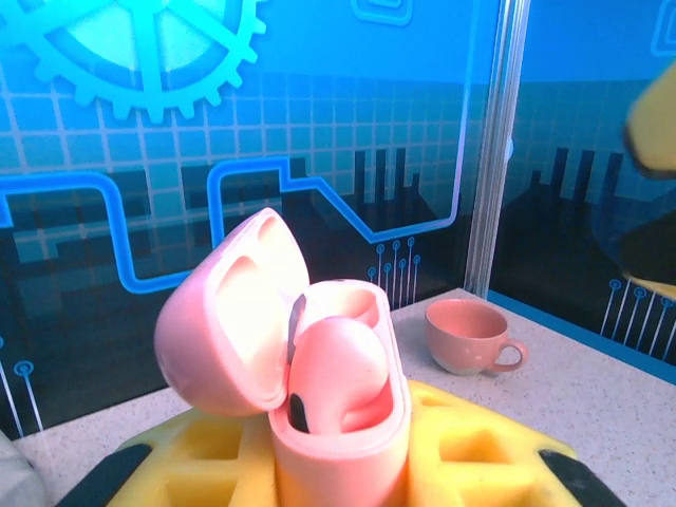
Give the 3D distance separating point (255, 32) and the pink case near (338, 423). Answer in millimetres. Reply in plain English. Just about 541 mm.
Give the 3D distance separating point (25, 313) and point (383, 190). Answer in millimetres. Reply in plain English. Just about 514 mm.
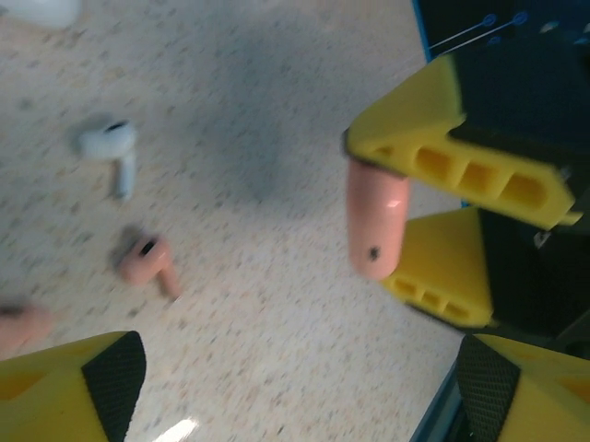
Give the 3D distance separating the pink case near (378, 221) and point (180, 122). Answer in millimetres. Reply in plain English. Just about 121 mm.
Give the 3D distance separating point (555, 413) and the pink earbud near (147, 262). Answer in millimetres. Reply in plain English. Just about 136 mm.
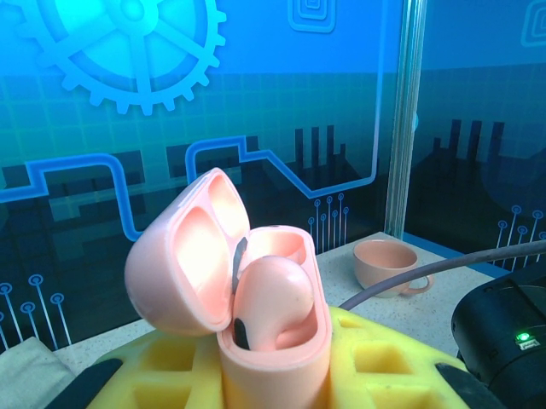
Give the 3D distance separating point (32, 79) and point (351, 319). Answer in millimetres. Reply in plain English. Just about 514 mm.
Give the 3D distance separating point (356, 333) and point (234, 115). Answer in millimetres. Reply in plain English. Just about 562 mm.
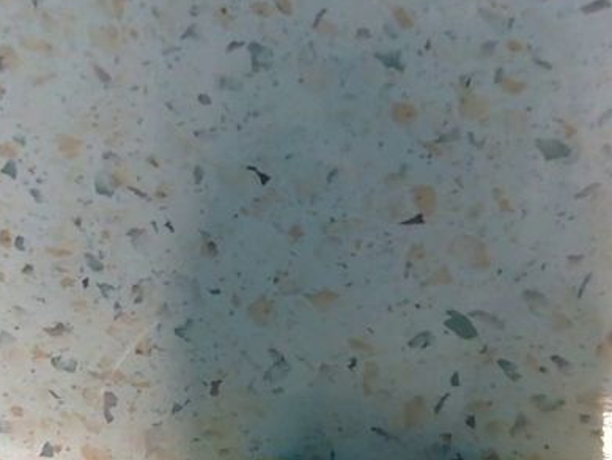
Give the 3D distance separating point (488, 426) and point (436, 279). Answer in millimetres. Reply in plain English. Just about 23 mm.
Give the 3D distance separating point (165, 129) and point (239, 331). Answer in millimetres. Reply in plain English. Just about 30 mm.
